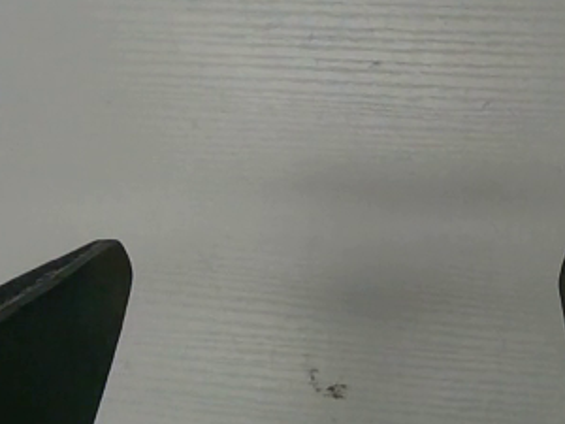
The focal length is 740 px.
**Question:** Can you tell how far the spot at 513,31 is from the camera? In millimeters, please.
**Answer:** around 271 mm

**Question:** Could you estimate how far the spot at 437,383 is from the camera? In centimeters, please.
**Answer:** around 28.9 cm

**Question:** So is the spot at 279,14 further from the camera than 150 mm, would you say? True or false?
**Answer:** true

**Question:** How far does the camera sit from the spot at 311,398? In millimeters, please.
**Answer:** around 297 mm

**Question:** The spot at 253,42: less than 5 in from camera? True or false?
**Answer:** false

